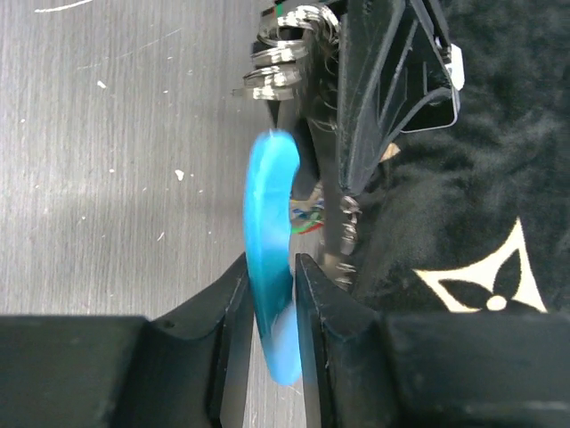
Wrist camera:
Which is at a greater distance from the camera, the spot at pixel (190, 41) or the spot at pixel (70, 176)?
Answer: spot at pixel (190, 41)
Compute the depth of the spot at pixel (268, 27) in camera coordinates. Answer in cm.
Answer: 16.3
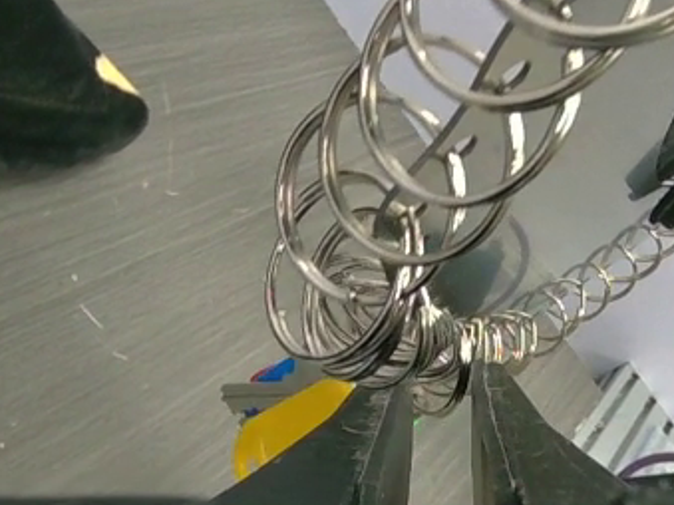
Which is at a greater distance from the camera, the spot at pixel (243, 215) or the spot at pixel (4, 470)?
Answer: spot at pixel (243, 215)
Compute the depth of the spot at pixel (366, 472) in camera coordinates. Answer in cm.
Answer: 8.9
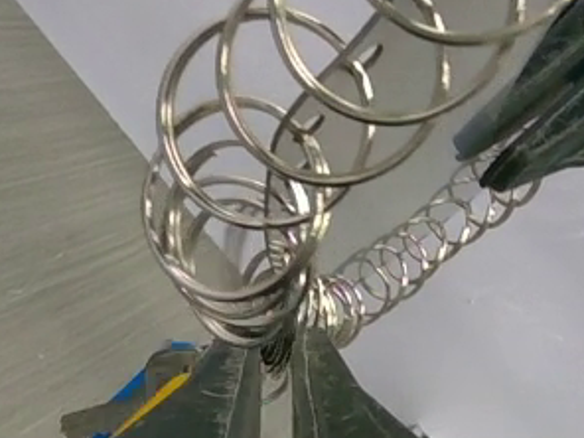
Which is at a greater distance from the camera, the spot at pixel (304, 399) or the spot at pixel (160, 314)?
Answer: spot at pixel (160, 314)
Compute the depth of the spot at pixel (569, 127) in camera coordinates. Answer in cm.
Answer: 16.3
